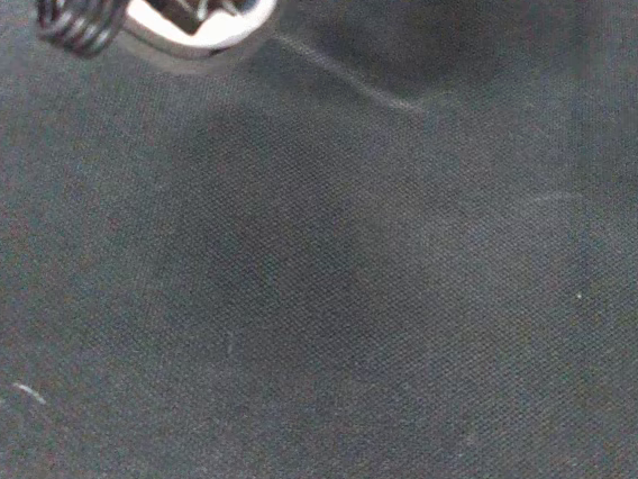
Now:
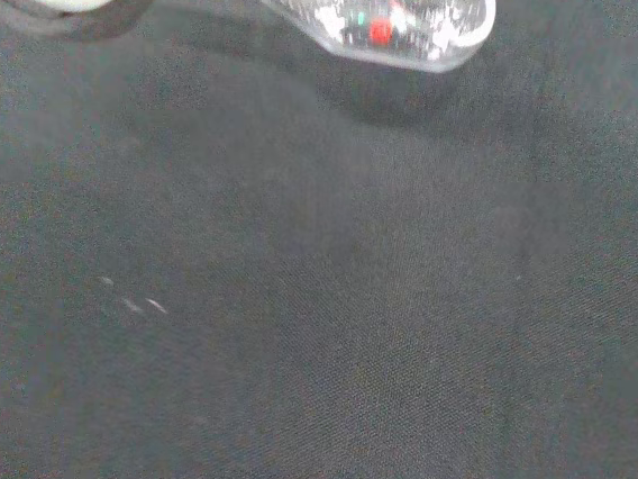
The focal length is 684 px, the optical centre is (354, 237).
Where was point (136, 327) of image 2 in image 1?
[1, 434]
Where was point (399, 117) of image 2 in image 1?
[382, 76]
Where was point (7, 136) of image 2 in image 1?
out of view
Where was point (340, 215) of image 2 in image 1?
[309, 227]
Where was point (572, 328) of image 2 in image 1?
out of view
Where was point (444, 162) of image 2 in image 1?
[452, 138]
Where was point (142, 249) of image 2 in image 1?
[3, 305]
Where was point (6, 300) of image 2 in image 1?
out of view
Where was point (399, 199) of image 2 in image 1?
[392, 197]
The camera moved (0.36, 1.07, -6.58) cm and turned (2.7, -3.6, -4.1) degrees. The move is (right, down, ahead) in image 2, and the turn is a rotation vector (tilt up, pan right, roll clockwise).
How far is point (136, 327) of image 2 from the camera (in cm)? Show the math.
In image 1: (1, 434)
Lens distortion: small
Corrected for the turn = (1, 434) rotated by (-2.7, 3.6, 4.1) degrees = (35, 439)
Parallax in y = 439 - 327 = 112 px
Pixels from centre = 439 - 237 = 202 px
Depth = (focal length * move down - pixels from centre * move ahead) / parallax = (684 * 1.07 - 202 * (-6.58)) / 112 = (731.88 - (-1329.16)) / 112 = 2061.04 / 112 = 18.4 cm
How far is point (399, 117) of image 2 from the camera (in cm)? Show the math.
In image 1: (382, 76)
Lens distortion: small
Corrected for the turn = (382, 76) rotated by (-2.7, 3.6, 4.1) degrees = (435, 113)
Parallax in x = 435 - 399 = 36 px
Pixels from centre = 435 - 354 = 81 px
Depth = (focal length * move right - pixels from centre * move ahead) / parallax = (684 * 0.36 - 81 * (-6.58)) / 36 = (246.24 - (-532.98)) / 36 = 779.22 / 36 = 21.6 cm
